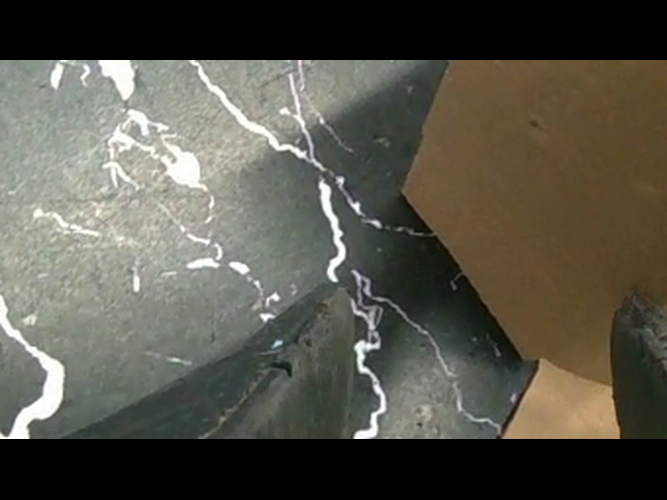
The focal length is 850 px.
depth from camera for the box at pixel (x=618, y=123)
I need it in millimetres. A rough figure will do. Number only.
120

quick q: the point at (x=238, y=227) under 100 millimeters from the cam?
no

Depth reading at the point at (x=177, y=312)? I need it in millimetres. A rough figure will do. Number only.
171

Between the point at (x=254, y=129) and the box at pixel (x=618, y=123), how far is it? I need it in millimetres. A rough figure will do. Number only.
85

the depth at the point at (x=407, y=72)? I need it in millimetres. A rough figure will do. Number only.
196

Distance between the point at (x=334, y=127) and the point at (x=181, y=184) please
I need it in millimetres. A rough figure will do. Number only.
35

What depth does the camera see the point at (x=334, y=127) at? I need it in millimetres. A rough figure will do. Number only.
188

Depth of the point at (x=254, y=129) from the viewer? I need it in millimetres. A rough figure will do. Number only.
182

